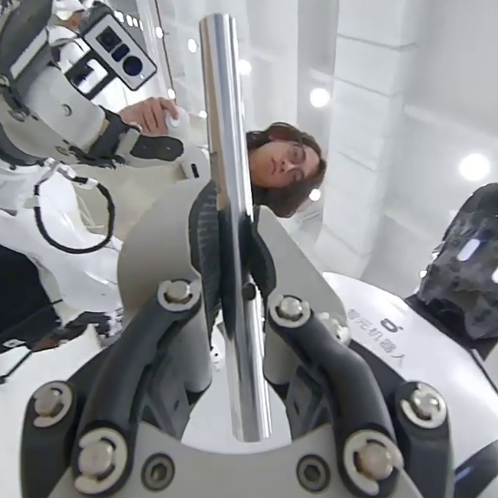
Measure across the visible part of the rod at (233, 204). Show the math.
Physical size ≈ 14.8 cm
Opposite edges: (217, 13), (254, 440)
Size in pixels = sqrt((254 - 217)^2 + (440 - 13)^2) = 429 px
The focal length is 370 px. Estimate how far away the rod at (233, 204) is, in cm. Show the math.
Depth = focal length * physical size / size in pixels = 370 * 14.8 / 429 = 12.8 cm
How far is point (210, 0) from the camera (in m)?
5.582
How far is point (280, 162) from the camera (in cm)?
91.6
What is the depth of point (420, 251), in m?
4.386
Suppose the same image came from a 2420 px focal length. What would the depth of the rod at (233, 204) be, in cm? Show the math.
Depth = focal length * physical size / size in pixels = 2420 * 14.8 / 429 = 83.5 cm
